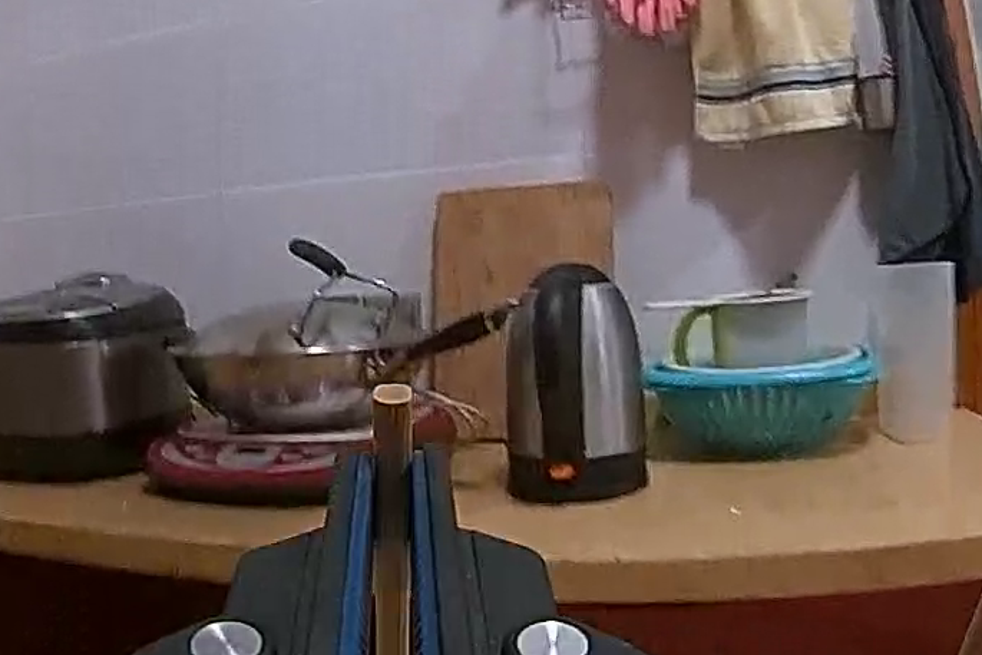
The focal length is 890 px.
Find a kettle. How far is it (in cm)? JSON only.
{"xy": [571, 341], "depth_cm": 82.6}
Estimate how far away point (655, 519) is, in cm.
75.5
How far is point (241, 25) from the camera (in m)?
1.427
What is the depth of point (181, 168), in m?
1.454
